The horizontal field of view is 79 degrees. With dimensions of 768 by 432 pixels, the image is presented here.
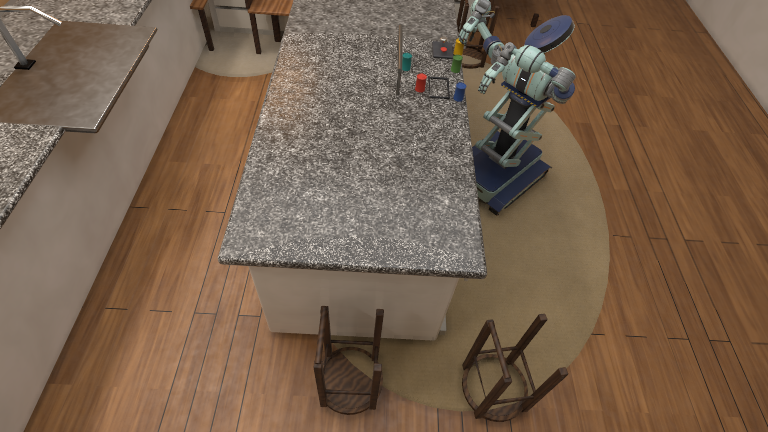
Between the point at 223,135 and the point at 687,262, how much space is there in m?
3.519

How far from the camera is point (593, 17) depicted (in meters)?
5.123

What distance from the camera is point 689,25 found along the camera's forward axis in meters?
5.138

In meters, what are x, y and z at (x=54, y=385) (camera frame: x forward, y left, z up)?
(2.451, 1.744, -0.897)

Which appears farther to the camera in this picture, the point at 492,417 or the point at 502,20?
the point at 502,20

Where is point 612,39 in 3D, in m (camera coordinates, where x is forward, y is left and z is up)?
(4.867, -2.402, 1.855)

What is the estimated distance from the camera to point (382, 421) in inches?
95.93

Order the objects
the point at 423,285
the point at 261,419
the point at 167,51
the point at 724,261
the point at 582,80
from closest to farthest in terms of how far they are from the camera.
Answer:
the point at 423,285, the point at 261,419, the point at 724,261, the point at 167,51, the point at 582,80

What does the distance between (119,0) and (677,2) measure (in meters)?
5.827

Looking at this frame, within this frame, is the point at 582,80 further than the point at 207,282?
Yes

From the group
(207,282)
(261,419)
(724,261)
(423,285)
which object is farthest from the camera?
(724,261)

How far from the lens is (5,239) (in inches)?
83.33

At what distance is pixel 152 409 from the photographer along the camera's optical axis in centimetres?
240.7

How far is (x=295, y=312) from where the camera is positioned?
246.8 centimetres

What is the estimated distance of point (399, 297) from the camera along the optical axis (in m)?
2.298

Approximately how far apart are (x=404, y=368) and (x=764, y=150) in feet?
12.037

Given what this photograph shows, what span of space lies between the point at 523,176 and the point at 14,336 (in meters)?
3.146

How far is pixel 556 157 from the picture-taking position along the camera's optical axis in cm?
371.8

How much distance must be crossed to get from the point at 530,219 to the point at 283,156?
187.9 centimetres

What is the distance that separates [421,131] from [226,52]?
8.903 ft

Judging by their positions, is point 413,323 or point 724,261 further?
point 724,261

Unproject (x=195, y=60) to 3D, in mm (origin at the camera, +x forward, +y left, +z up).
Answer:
(4167, 1697, 1400)

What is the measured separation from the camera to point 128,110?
309.6 cm
